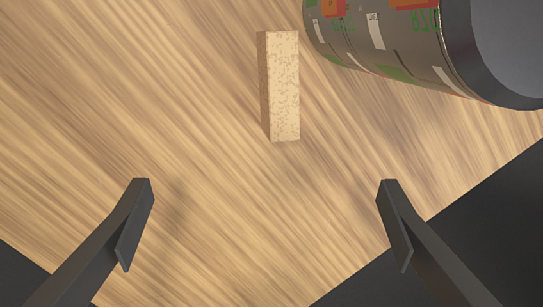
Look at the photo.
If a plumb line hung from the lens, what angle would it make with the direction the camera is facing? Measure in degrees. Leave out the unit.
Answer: 23
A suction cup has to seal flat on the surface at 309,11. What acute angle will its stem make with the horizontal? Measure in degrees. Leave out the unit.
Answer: 0
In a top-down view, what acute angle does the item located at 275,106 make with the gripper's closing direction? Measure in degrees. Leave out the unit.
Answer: 87
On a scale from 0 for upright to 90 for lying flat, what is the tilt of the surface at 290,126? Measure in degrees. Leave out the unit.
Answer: 90
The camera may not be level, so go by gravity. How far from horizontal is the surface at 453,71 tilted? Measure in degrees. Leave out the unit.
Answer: 89
